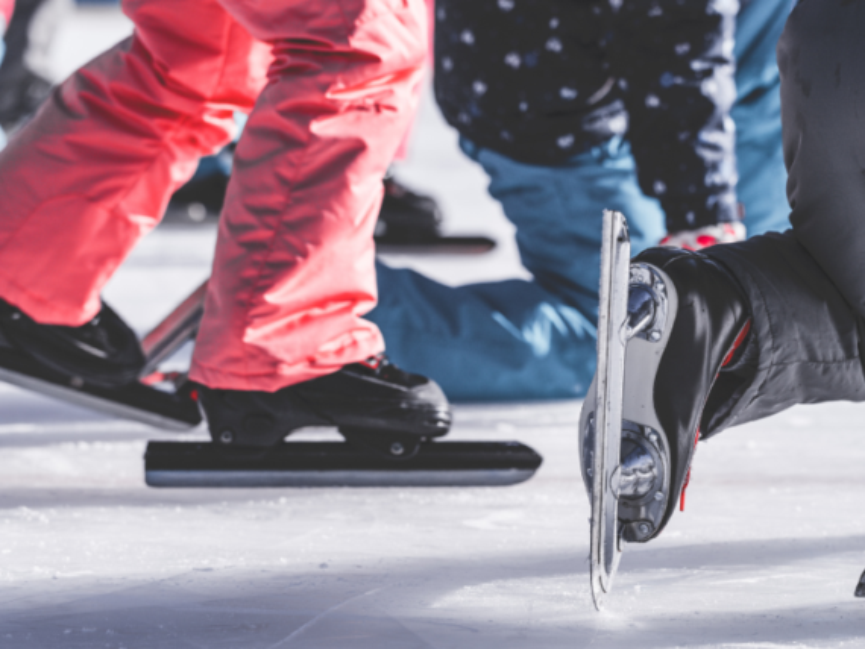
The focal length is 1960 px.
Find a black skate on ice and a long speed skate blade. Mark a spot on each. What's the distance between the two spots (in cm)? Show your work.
Black skate on ice: at (648, 388), depth ≈ 194.5 cm
Long speed skate blade: at (609, 405), depth ≈ 189.2 cm
Offset in the image plane ≈ 4.2 cm
Depth offset = 194.5 − 189.2 = 5.3 cm
Straight-line distance = √(offset in the image plane² + depth offset²) = √(4.2² + 5.3²) = 6.8 cm
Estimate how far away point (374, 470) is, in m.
2.532
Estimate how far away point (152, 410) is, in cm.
277.4
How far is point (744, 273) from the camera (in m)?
2.103
